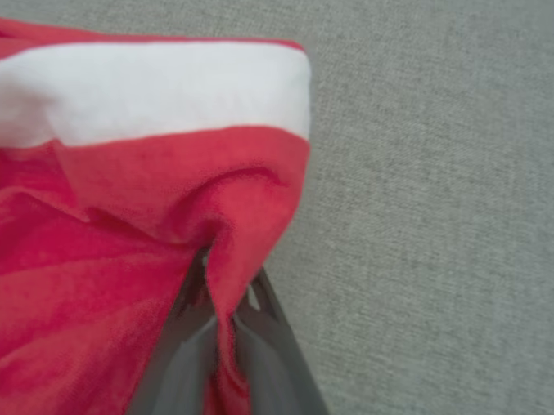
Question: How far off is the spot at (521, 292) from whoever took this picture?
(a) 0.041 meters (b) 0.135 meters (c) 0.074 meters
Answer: (b)

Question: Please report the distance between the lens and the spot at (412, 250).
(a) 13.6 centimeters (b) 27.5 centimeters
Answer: (a)

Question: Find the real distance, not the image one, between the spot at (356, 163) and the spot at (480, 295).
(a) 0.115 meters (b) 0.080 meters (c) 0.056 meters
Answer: (c)

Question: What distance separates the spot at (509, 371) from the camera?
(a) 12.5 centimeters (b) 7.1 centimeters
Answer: (a)

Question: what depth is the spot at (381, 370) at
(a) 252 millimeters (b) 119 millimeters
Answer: (b)

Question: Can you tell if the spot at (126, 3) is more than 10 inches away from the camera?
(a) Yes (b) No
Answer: (b)

